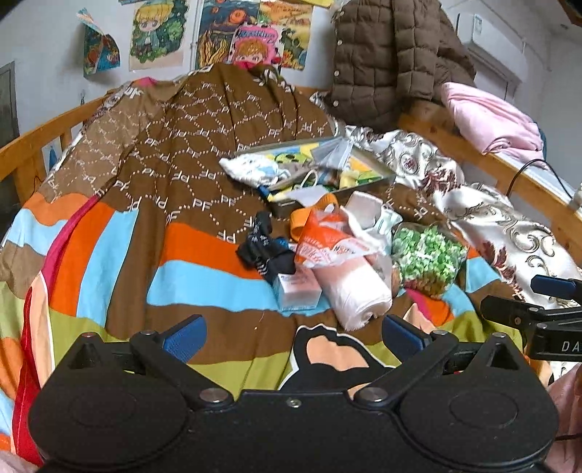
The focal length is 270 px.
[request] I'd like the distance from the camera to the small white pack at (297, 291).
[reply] 13.9 inches
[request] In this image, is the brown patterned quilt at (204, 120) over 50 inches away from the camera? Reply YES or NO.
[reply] NO
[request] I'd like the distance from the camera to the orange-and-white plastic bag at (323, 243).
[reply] 13.1 inches
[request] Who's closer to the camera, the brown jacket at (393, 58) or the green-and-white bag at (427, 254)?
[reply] The green-and-white bag
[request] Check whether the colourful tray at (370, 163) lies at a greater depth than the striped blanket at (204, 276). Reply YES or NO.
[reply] YES
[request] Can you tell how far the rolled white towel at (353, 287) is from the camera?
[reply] 13.2 inches
